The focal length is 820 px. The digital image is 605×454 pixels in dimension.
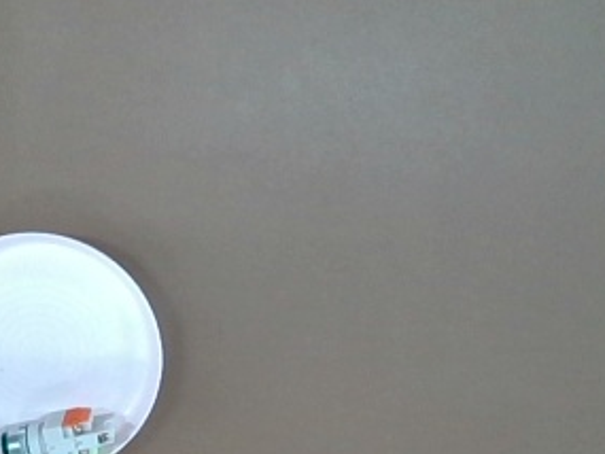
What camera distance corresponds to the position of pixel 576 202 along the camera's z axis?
630 mm

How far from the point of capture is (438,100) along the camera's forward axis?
23.95 inches

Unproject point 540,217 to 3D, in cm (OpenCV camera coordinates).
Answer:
(16.6, -0.4, 62.7)

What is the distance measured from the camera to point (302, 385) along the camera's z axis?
614 millimetres

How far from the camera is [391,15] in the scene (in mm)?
598

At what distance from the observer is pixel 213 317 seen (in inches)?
23.61

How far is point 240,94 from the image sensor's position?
0.587 m

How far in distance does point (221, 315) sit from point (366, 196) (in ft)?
0.438

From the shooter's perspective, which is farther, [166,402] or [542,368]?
[542,368]

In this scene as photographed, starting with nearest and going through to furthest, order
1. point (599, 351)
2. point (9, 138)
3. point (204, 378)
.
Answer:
point (9, 138) → point (204, 378) → point (599, 351)

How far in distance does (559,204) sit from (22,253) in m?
0.385

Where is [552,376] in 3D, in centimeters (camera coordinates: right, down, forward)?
(18.3, 11.3, 64.1)

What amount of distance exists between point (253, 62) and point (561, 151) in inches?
8.89

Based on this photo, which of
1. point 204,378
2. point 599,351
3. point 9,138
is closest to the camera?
point 9,138

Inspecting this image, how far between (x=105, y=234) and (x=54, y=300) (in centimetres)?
6.1

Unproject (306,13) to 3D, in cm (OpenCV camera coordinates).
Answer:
(0.0, -14.4, 58.9)

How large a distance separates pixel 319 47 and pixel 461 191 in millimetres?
143

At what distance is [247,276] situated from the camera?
0.601m

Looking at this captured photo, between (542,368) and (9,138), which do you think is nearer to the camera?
(9,138)

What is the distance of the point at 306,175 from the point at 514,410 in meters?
0.238

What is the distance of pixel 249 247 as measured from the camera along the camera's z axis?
0.599m

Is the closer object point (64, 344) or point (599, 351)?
point (64, 344)

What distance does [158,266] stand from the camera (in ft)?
1.936
